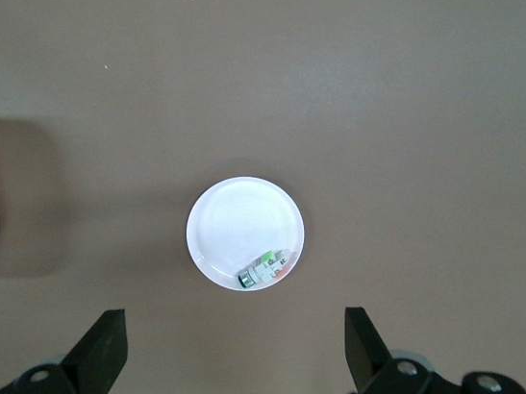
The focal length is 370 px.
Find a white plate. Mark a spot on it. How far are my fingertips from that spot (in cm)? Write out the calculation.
Where the fingertips would meet: at (235, 315), depth ≈ 16.4 cm
White plate: at (243, 217), depth ≈ 59.4 cm
Ahead = object depth - fingertip depth = 59.4 - 16.4 = 43.0 cm
Right of the fingertips ≈ -1.5 cm
Down from the fingertips ≈ 0.0 cm
Straight-line distance = √(ahead² + right² + down²) = √(43.0² + (-1.5)² + 0.0²) = 43.0 cm
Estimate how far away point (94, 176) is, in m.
0.589
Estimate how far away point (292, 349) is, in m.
0.626
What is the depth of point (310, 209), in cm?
59.4
